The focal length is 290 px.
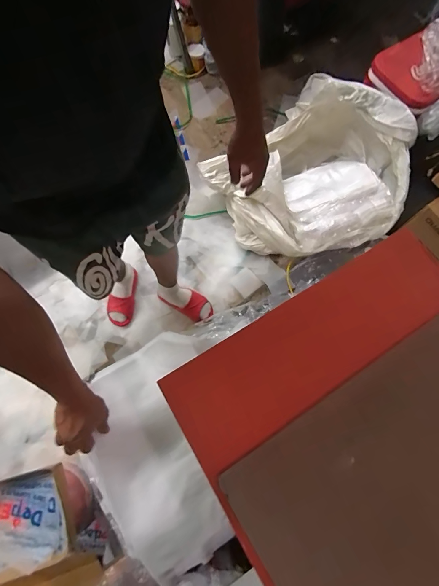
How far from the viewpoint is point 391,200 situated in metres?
1.314

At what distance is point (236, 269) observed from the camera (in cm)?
137.4

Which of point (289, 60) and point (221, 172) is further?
point (289, 60)

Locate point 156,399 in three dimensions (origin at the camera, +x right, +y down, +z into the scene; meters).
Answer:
(-0.139, 0.236, 0.647)

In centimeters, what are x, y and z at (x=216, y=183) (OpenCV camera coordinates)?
(-1.4, -49.1, 130.6)

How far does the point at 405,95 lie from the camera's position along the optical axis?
1278 millimetres

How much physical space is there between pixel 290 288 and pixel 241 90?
2.872 feet

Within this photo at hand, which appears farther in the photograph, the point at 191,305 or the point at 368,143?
the point at 368,143

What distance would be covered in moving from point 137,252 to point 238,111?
3.120ft

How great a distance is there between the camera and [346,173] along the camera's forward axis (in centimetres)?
139.1

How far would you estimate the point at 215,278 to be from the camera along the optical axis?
1.368 meters

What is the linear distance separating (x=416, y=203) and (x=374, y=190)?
17.9 centimetres

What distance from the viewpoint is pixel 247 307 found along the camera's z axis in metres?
1.109

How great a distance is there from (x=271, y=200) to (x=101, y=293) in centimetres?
84.2

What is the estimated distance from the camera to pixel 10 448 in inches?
43.31

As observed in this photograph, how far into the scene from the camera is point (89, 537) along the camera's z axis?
0.982 meters

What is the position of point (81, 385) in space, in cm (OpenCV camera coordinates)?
(-22.9, 15.5, 48.7)

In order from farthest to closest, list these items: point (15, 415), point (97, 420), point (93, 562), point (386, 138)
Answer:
point (386, 138) > point (15, 415) > point (93, 562) > point (97, 420)

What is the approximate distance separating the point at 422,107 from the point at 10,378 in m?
2.117

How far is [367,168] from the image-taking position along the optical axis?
138.3cm

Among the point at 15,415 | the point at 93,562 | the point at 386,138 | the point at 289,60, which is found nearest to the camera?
the point at 93,562

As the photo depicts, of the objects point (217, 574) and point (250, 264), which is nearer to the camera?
point (217, 574)

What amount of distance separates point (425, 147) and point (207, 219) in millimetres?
1007
